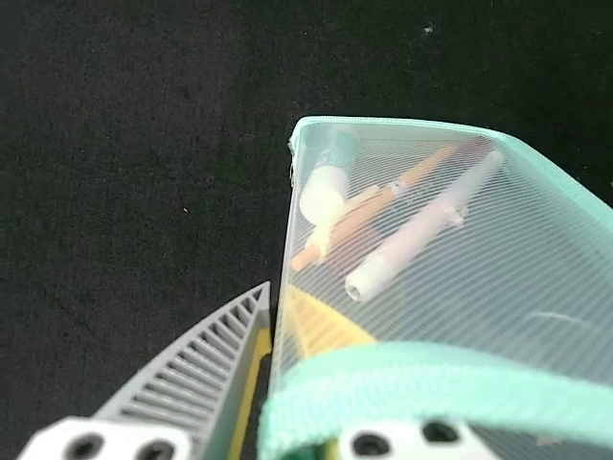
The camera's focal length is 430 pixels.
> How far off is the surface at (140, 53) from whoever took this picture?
Roughly 26.0 cm.
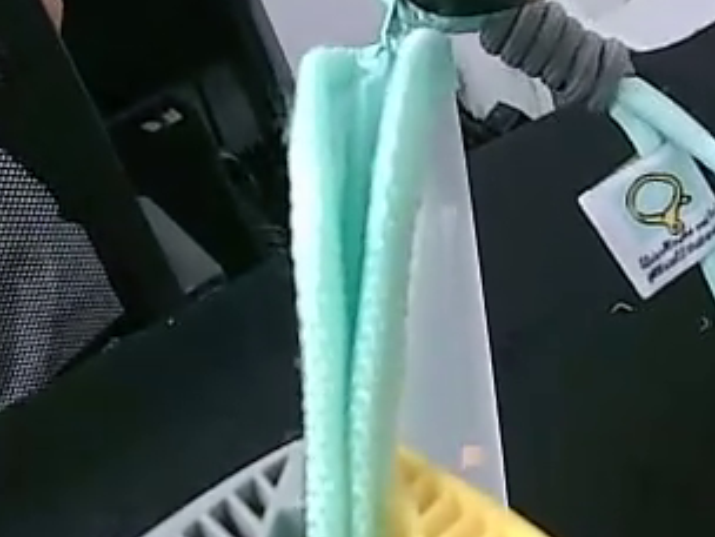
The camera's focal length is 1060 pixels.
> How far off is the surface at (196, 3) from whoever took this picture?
Roughly 147.1 cm.
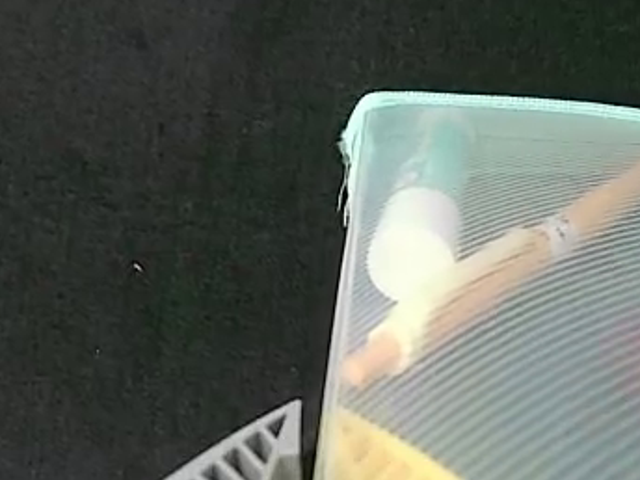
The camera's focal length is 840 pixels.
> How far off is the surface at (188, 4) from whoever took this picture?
Roughly 26.7 cm.
